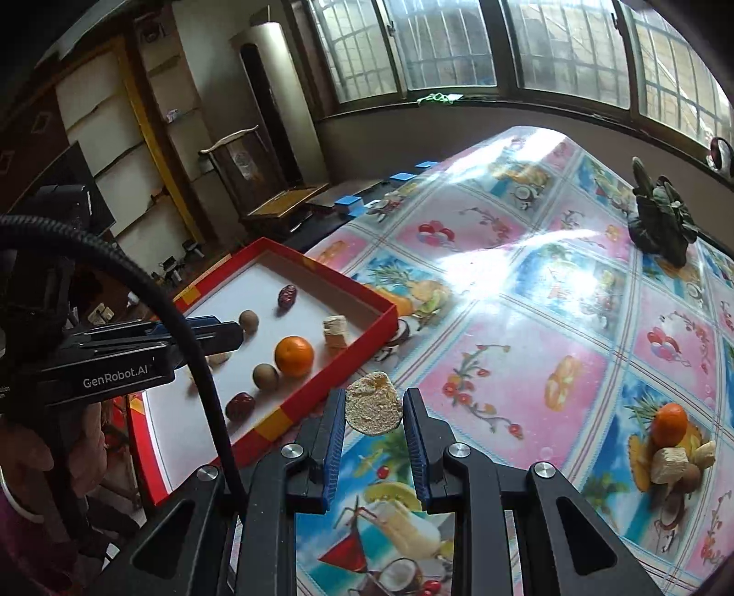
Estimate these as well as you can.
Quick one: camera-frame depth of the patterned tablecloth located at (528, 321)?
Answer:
226 mm.
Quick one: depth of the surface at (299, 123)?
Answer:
1467 mm.
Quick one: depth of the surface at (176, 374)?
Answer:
265 mm.
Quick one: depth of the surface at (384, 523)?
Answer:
147 mm.
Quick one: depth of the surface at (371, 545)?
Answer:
137 mm.
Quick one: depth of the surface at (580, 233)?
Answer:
291 mm.
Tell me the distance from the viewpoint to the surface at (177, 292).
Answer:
1400 mm.
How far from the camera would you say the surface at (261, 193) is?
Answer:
1539 mm.
